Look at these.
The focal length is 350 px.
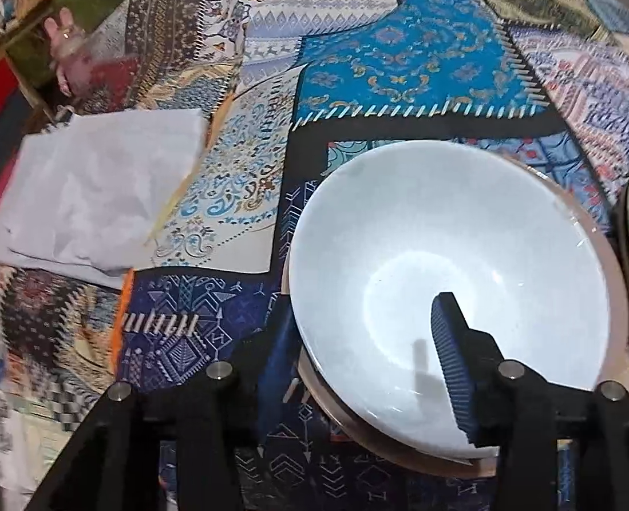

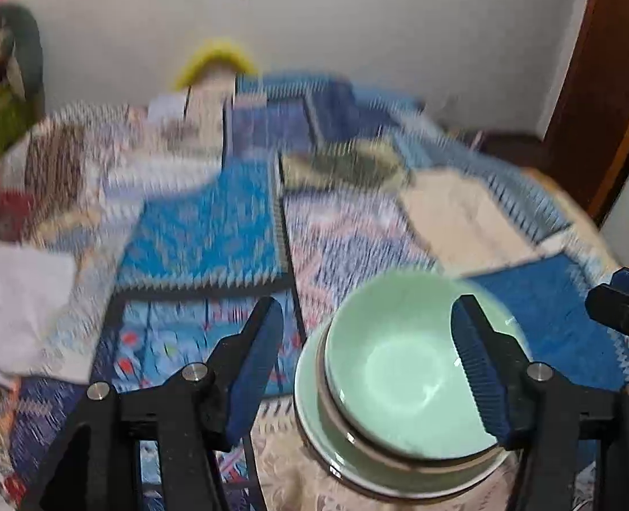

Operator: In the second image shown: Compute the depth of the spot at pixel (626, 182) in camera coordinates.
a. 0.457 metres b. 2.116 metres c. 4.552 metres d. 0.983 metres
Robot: d.
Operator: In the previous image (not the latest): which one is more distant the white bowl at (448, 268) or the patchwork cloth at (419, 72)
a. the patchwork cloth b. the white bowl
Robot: a.
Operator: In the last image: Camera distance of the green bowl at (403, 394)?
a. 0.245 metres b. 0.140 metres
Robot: a.
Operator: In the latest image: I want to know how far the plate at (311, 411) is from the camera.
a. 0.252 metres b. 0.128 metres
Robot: a.
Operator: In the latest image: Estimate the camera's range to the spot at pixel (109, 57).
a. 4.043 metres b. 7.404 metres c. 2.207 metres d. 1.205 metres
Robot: d.
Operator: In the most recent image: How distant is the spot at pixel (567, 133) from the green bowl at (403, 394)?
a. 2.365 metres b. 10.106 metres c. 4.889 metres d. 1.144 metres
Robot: a.
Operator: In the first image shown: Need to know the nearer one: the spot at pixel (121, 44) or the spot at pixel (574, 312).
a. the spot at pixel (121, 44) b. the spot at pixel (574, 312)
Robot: b.
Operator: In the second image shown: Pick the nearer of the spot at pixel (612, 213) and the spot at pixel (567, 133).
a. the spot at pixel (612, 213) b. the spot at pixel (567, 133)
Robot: a.
